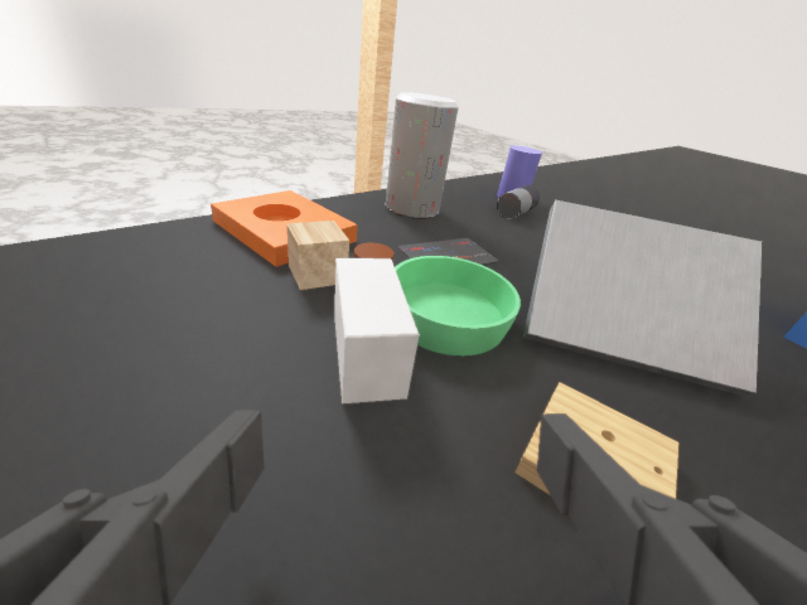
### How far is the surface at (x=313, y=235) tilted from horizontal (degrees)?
0 degrees

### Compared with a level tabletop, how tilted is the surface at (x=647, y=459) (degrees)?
0 degrees

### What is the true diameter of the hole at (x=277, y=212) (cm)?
4 cm

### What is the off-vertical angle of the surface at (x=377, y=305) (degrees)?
90 degrees

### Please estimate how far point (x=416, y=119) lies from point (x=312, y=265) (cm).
20 cm

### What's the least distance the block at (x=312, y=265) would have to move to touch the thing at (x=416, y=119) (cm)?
13 cm

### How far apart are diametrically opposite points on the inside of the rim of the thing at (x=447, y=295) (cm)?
9 cm

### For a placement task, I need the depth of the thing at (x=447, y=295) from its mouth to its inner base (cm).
2 cm

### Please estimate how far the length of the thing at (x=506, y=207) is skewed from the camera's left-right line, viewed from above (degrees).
52 degrees

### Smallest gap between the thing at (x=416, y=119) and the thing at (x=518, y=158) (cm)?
13 cm

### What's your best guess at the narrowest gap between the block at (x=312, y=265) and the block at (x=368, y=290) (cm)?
4 cm

